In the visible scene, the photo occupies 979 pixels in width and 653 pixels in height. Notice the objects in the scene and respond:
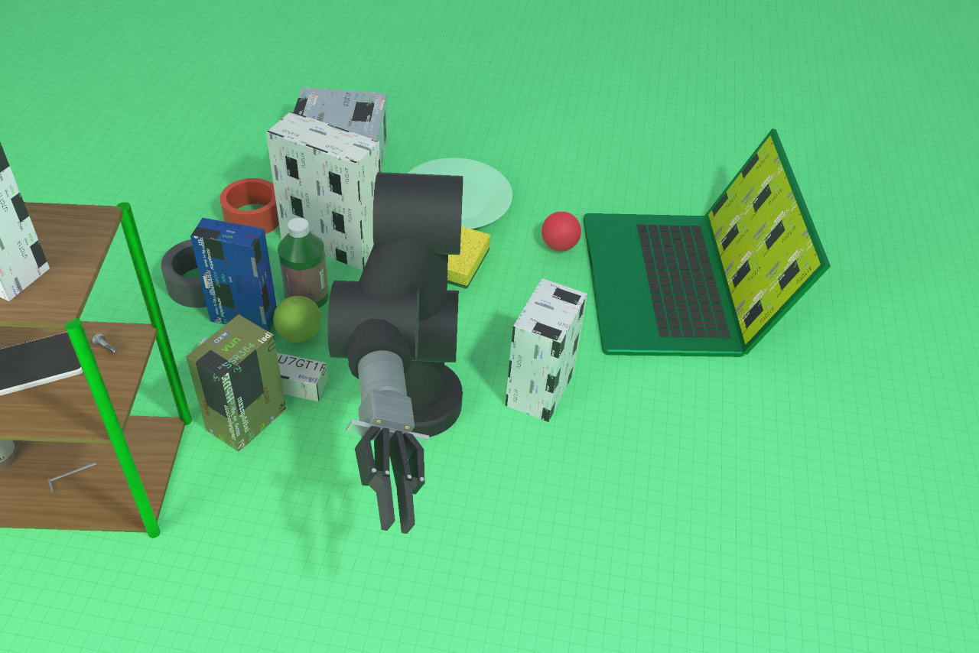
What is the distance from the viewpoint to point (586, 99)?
1922mm

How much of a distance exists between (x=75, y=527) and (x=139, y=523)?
0.078 metres

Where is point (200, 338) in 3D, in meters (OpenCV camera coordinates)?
(-0.434, 0.018, 1.425)

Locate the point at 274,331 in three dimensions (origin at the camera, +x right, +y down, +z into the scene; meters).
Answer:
(-0.326, 0.008, 1.442)

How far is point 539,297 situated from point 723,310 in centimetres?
37.7

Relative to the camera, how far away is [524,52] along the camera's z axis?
6.671 feet

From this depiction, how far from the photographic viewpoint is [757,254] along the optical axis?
1.480 meters

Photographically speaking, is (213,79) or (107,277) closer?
(107,277)

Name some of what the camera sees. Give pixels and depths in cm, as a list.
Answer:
- box [237,381]: 120.7 cm

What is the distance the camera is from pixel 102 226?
1.017m

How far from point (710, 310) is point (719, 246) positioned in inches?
5.73

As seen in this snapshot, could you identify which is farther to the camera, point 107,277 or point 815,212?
point 815,212

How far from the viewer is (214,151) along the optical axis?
1.740 metres

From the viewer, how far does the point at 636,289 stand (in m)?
1.529

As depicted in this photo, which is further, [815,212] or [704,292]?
[815,212]

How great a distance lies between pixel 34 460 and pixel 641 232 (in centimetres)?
99.6

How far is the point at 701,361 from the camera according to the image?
4.741 feet

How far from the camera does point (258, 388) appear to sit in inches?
49.39
